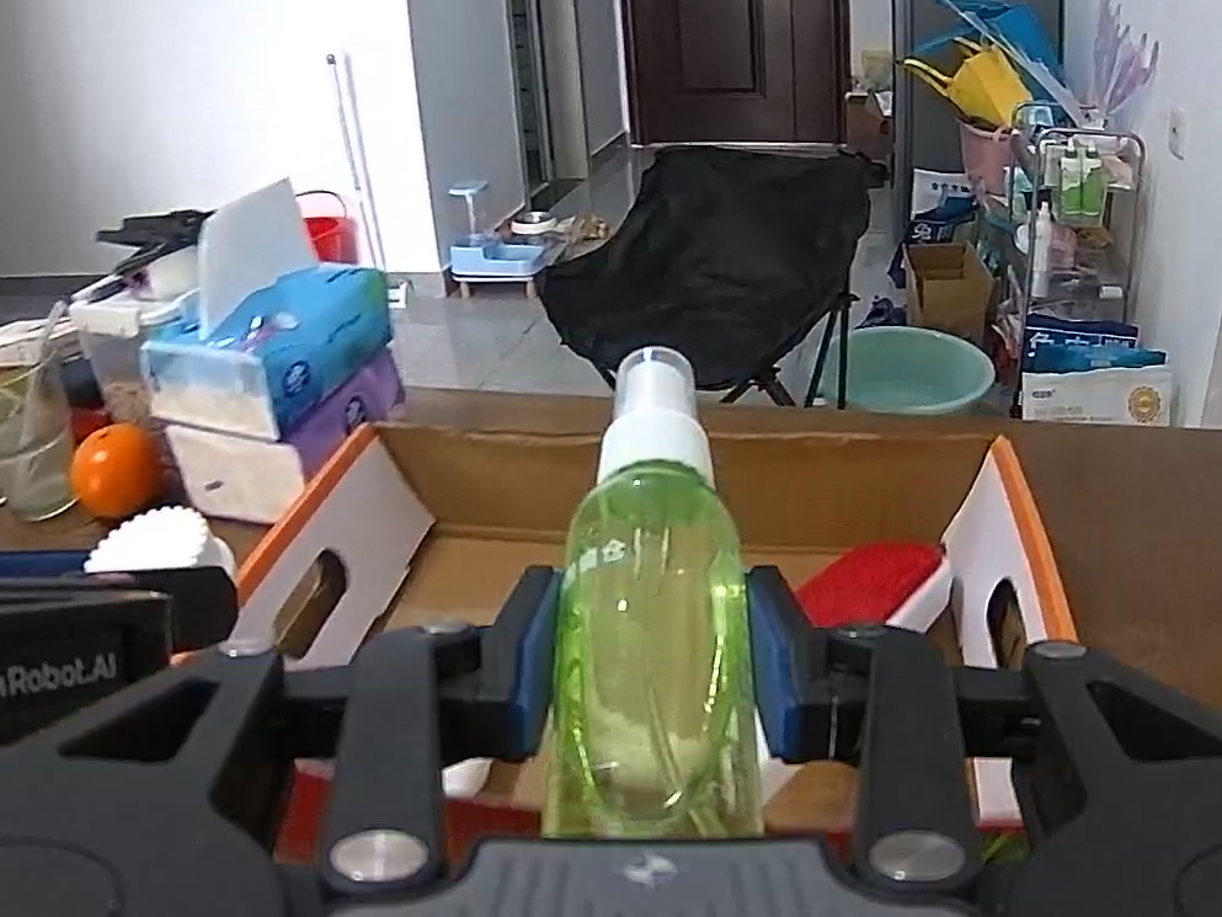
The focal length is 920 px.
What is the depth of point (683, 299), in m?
1.748
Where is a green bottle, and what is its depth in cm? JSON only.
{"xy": [652, 646], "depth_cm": 11.7}
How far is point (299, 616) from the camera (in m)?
0.382
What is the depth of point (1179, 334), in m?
1.552
